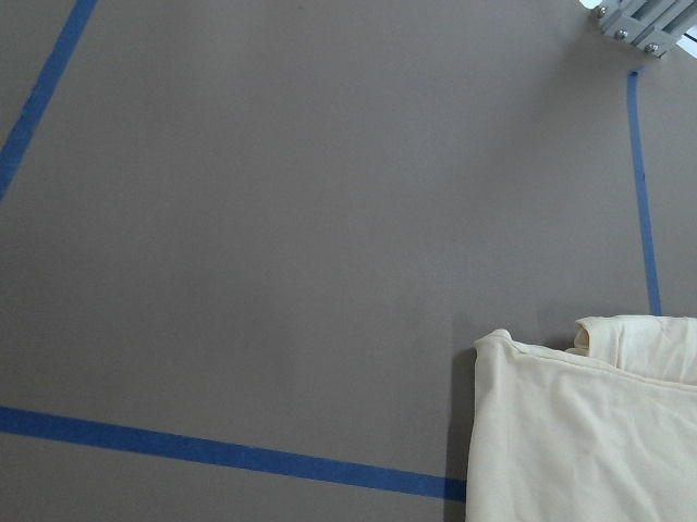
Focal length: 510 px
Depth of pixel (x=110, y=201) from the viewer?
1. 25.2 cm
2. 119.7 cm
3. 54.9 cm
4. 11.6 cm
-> 1
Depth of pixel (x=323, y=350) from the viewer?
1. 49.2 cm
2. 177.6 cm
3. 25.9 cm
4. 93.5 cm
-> 3
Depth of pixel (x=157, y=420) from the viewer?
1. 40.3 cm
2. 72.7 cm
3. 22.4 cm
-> 3
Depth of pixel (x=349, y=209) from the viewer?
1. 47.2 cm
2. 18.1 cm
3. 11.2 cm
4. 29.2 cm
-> 4
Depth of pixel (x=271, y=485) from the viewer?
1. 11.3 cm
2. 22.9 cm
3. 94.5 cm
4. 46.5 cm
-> 2
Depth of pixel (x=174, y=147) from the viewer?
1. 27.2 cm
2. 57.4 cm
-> 1
